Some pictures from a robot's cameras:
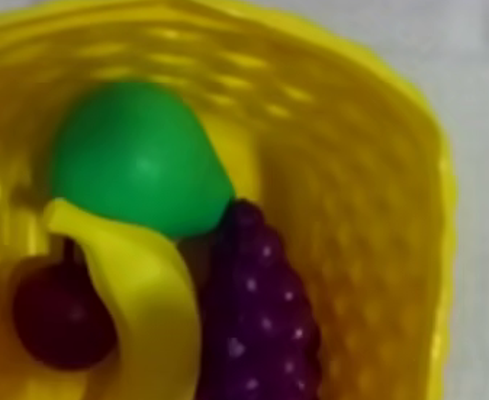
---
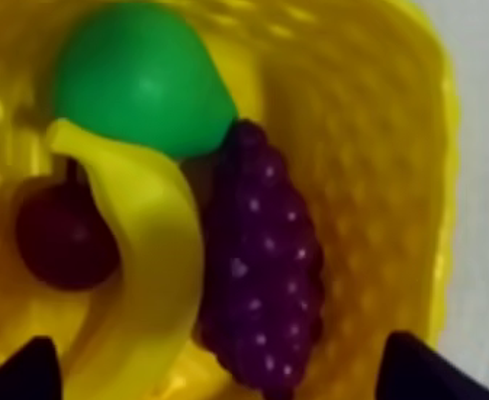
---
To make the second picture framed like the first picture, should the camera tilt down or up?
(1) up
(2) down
1
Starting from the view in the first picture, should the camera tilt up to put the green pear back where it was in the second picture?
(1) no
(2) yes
1
